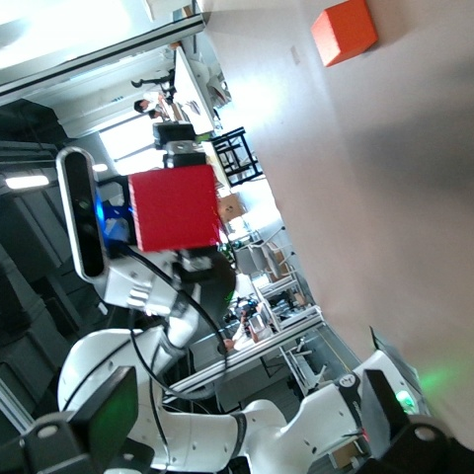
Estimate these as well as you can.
Edge to edge, how wide is the red block at (179, 188)?
a. 0.114 metres b. 0.064 metres
b.
How far off is the red block at (179, 188) from whoever took this picture?
a. 0.301 metres b. 0.186 metres c. 0.071 metres d. 0.115 metres
a.
